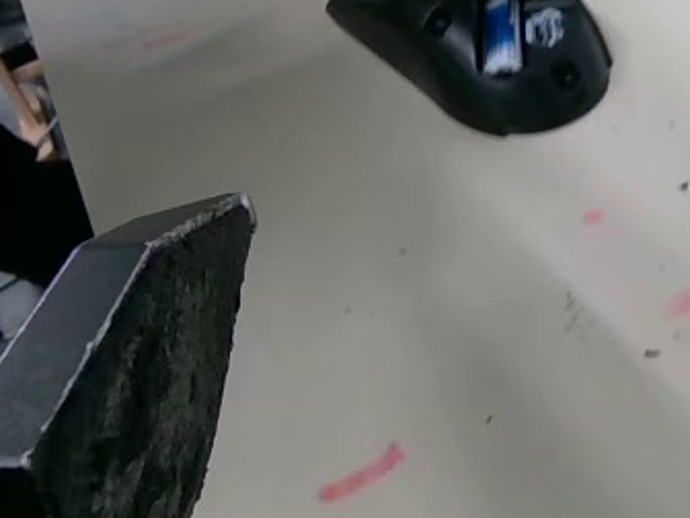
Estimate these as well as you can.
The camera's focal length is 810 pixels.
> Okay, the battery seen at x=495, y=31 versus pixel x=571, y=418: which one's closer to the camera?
Pixel x=571, y=418.
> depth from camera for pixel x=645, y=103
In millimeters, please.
Around 243mm.
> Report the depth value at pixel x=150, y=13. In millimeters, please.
Around 326mm.
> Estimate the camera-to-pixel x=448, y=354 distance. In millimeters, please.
Around 201mm.
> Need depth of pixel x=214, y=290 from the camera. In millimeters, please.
Around 92mm.
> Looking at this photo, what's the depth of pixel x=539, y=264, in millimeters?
Around 212mm.
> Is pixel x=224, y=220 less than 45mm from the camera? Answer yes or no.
No.
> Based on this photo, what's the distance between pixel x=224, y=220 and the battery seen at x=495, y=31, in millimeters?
Around 168mm.
